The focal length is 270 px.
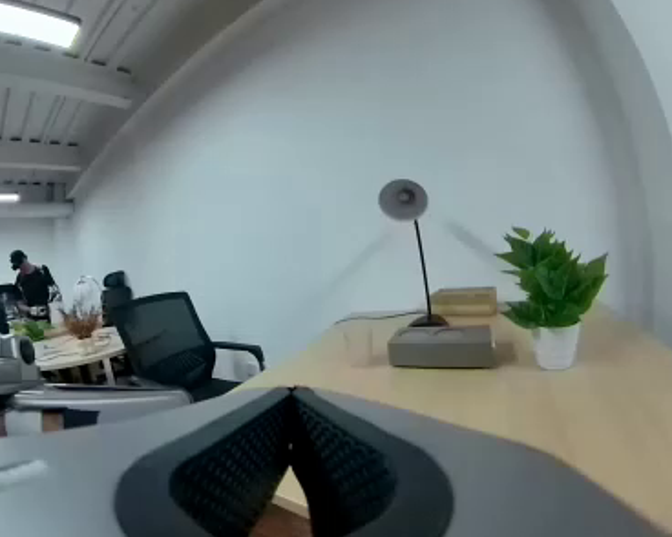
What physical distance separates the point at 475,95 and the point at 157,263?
2312 mm

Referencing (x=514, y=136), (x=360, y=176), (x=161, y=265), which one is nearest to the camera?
(x=514, y=136)

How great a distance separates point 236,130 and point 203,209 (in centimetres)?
54.8

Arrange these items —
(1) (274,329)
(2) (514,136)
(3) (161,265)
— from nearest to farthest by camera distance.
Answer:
1. (2) (514,136)
2. (1) (274,329)
3. (3) (161,265)

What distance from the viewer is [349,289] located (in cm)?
128.1

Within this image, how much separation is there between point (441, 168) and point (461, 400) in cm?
87.3

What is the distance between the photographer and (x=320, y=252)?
52.07 inches

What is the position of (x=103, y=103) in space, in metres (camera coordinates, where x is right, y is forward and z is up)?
(-1.872, 1.561, 1.375)

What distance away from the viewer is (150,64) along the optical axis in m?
1.595

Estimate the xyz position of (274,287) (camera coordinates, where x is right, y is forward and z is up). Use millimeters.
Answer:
(-329, 1463, -106)

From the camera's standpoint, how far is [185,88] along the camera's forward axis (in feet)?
5.207

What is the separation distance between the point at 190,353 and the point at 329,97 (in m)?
1.431

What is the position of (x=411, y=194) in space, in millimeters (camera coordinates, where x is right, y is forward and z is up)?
(224, 790, 214)

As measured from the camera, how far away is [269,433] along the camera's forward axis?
0.270 ft

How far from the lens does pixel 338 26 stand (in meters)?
1.092

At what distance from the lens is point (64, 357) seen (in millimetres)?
853

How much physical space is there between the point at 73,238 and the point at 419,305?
14.696 ft

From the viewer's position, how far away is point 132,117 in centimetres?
177.8

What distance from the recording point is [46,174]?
8.013ft

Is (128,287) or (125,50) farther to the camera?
(128,287)

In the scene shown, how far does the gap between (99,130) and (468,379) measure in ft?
11.756

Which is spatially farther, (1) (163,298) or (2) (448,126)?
(1) (163,298)

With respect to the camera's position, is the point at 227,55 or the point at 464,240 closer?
the point at 464,240
